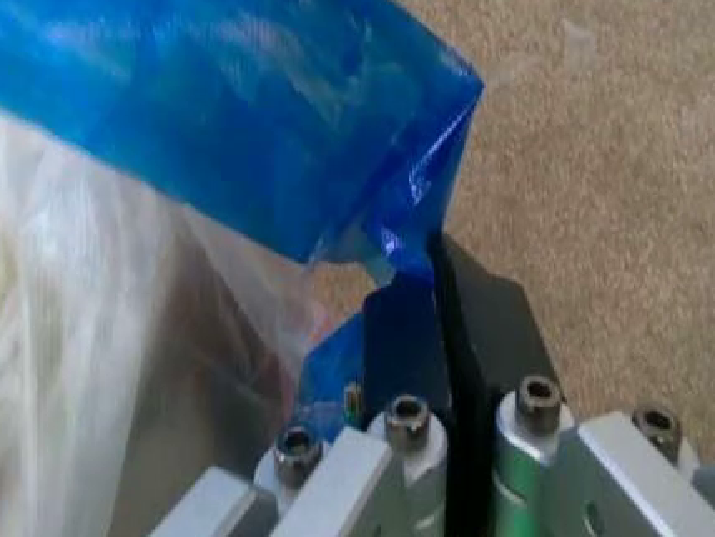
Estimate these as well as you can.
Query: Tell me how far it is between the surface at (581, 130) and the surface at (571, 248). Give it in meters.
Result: 0.067 m.
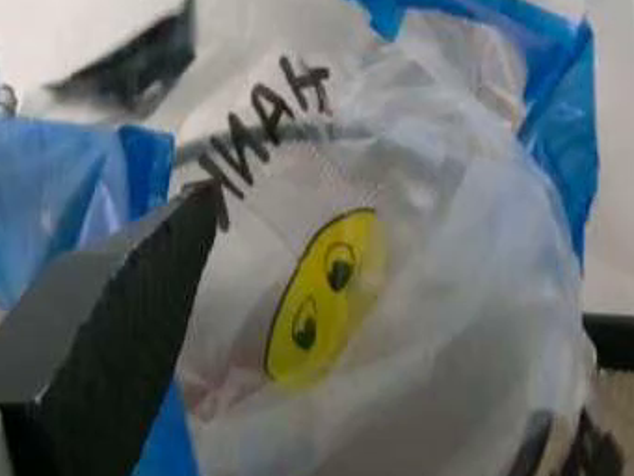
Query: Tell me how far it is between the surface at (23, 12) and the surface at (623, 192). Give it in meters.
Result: 0.663 m.
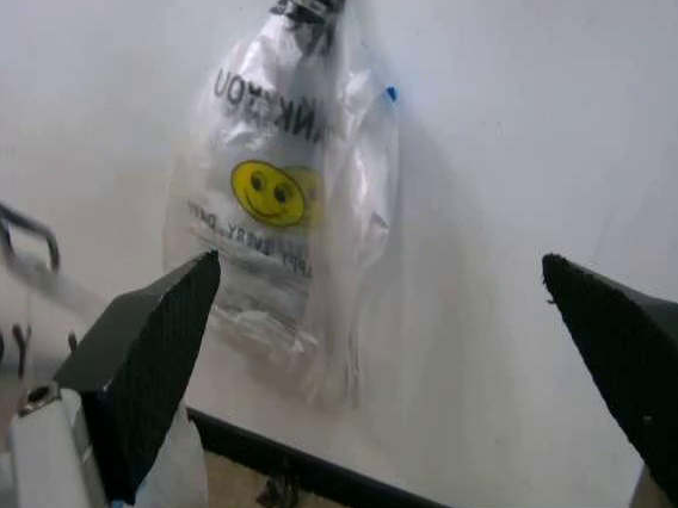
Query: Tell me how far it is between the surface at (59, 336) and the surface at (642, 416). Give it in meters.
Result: 0.877 m.
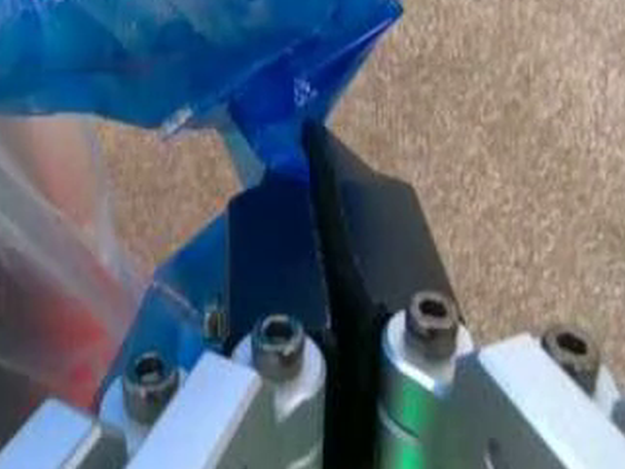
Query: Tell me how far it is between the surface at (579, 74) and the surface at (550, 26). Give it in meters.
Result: 0.026 m.
